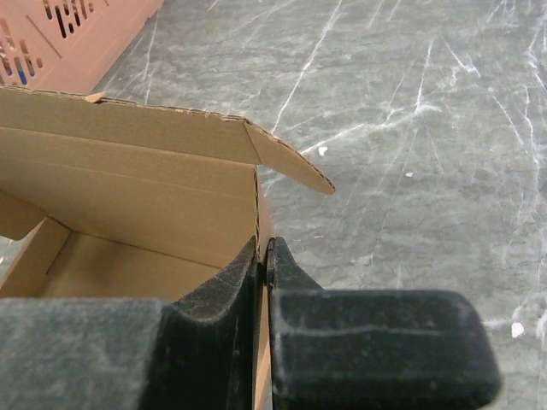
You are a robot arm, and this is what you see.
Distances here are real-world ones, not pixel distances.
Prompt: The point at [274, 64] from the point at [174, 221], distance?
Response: Best guess: 22.9 centimetres.

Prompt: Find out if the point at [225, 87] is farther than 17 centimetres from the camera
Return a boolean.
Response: true

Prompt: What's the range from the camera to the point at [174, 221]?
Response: 19.6 centimetres, roughly.

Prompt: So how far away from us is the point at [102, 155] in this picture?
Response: Roughly 15.1 centimetres from the viewpoint.

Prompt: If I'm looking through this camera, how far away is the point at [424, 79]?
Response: I'd say 32.7 centimetres.

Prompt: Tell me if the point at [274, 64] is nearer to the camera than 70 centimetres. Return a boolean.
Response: true

